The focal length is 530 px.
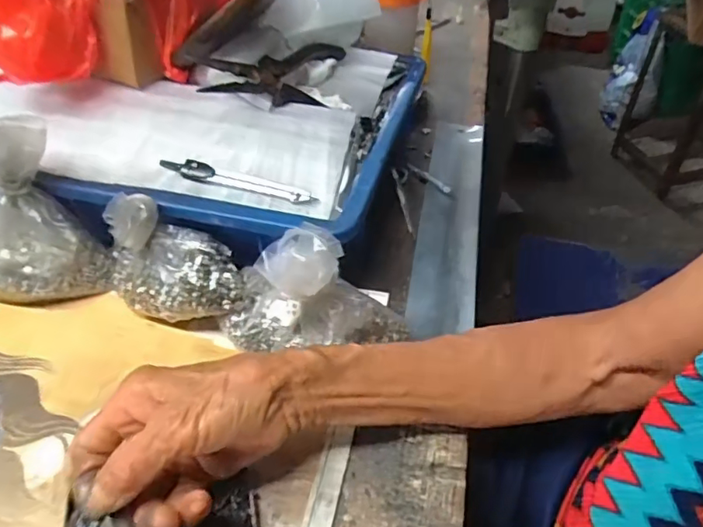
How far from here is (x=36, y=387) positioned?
38.1 centimetres

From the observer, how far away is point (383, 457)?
1.102ft

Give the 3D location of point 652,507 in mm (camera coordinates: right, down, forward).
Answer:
(150, 120, 256)

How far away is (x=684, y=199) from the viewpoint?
148.0cm

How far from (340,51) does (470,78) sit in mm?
270

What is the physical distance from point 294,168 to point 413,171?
164 mm

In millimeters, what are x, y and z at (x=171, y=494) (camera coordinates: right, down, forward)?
(-87, 113, 283)

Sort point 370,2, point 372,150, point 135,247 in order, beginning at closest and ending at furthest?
point 135,247 → point 372,150 → point 370,2

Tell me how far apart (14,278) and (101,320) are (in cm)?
6.5

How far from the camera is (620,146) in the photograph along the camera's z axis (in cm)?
157.2

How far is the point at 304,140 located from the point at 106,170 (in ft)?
0.482

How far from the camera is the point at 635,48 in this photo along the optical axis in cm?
166.4

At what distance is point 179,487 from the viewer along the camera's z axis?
0.943ft

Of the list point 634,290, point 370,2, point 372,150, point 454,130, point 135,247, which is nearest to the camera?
point 135,247

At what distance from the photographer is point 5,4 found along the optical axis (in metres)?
0.382

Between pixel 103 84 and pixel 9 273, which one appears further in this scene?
pixel 103 84

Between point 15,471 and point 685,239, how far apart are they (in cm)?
150.3

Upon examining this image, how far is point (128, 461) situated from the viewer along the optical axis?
0.852 feet

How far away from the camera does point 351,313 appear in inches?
13.95

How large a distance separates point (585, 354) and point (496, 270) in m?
0.950

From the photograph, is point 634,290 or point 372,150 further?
point 634,290

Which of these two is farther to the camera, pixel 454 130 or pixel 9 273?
pixel 454 130

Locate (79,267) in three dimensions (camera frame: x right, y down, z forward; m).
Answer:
(-0.199, 0.001, 0.419)
